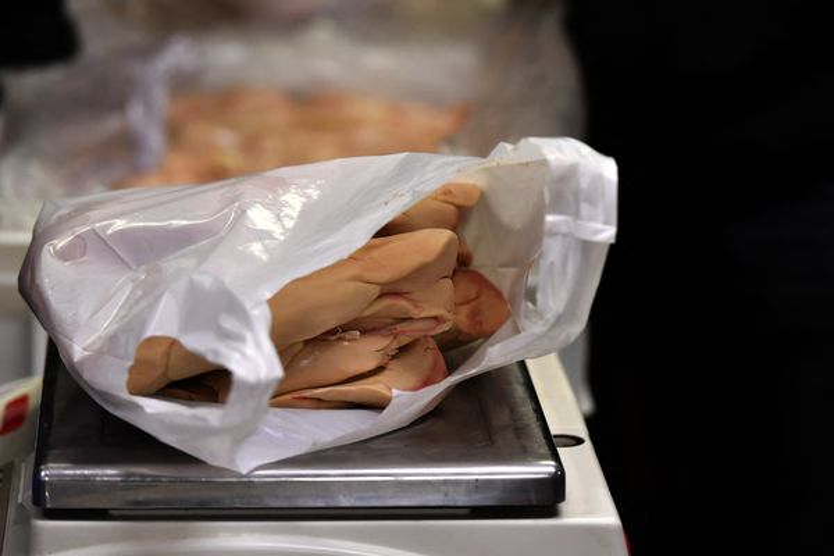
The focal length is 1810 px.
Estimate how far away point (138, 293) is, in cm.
108.8
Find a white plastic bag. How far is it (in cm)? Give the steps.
Position in the image: (287, 239)
Endpoints: (45, 327), (612, 223)
Span in the image = √((612 - 45)² + (327 - 223)²) = 576 px
Real span ≈ 36.0 cm
Distance = focal length · real span / span in the image = 1810 · 36.0 / 576 = 113.1 cm
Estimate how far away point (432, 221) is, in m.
1.18
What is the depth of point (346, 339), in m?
1.14
